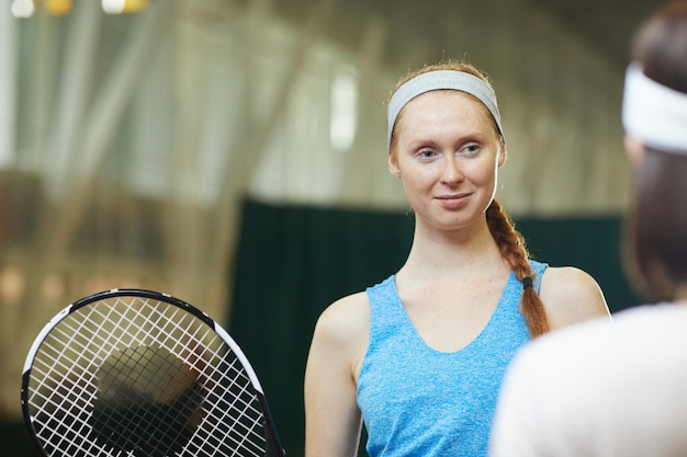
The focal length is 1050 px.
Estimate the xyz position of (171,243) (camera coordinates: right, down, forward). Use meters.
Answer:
(-0.98, 0.09, 5.98)

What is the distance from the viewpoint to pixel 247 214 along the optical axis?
629cm

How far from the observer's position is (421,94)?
1.87 meters

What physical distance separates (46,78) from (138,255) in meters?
1.11

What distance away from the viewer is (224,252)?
6.29 meters

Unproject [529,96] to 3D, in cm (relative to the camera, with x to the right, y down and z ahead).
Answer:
(154, -109, 869)

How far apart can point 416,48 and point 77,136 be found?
11.0 feet

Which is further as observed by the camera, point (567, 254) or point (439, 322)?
point (567, 254)

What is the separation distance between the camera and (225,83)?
6328 mm

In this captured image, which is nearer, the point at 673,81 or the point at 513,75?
the point at 673,81

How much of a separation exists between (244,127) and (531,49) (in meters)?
3.21

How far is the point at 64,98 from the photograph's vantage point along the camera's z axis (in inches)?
207

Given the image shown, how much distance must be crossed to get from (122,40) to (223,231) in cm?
132

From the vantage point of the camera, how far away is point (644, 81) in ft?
2.84

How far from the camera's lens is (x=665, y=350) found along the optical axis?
0.76m

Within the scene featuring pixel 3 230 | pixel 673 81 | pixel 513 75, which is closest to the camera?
pixel 673 81

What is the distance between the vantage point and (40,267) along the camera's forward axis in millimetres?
5121

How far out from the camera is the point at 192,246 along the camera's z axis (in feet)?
20.0

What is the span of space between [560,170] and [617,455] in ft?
27.2

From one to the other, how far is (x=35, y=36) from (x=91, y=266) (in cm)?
118

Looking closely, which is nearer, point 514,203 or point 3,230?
point 3,230

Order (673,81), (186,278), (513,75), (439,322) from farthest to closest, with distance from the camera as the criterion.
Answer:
(513,75), (186,278), (439,322), (673,81)

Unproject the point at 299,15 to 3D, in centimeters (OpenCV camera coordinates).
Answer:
(-29, -139, 683)
